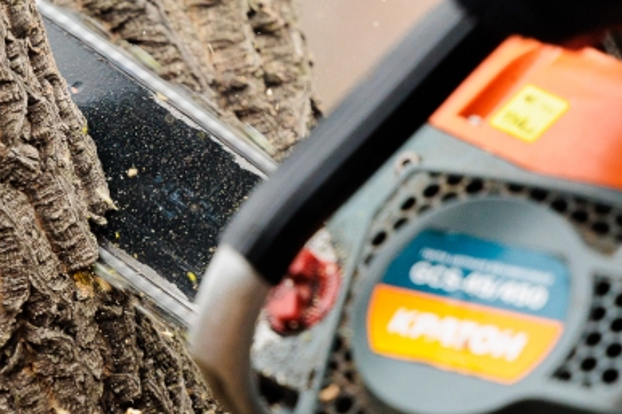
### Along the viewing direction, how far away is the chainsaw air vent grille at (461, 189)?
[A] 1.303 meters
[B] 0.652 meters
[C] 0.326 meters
B

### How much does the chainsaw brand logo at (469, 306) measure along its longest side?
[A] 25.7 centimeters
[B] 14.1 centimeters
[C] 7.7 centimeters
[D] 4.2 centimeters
C

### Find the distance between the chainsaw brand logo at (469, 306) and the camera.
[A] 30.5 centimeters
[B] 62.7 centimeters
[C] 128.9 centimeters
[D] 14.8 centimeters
B

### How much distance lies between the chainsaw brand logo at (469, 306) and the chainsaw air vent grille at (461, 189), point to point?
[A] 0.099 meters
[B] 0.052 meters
B

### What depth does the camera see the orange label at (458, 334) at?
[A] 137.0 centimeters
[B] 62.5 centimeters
B

